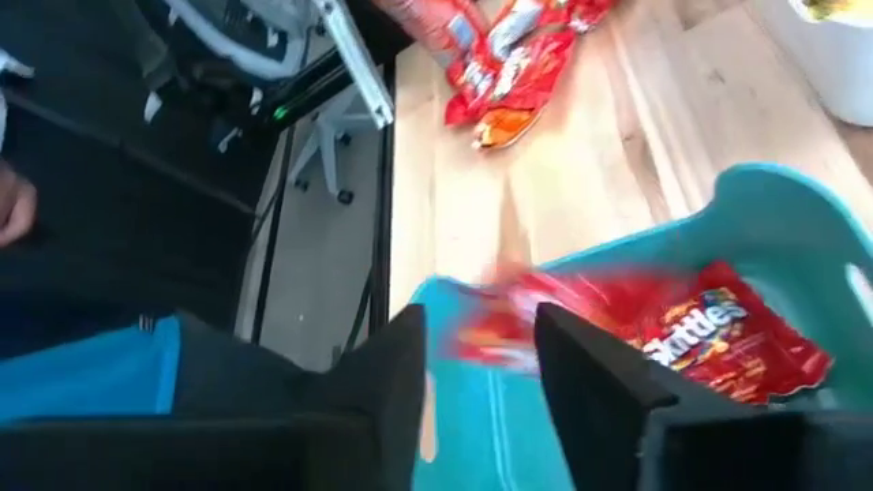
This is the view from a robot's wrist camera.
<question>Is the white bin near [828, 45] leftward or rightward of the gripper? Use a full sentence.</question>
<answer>To center on the white bin near [828, 45], the arm must translate right.</answer>
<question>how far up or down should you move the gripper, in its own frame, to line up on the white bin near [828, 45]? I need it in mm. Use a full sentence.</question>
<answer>For the arm to point straight at the white bin near [828, 45], its up/down shift in gripper coordinates is 71 mm up.</answer>
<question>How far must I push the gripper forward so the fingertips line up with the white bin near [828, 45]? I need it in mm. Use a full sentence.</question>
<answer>The remaining forward travel before the fingers are even with the white bin near [828, 45] is 124 mm.</answer>
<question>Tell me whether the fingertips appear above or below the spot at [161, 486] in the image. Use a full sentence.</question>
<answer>In the image, the fingertips are above the spot at [161, 486].</answer>
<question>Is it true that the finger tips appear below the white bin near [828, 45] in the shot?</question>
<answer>Yes.</answer>
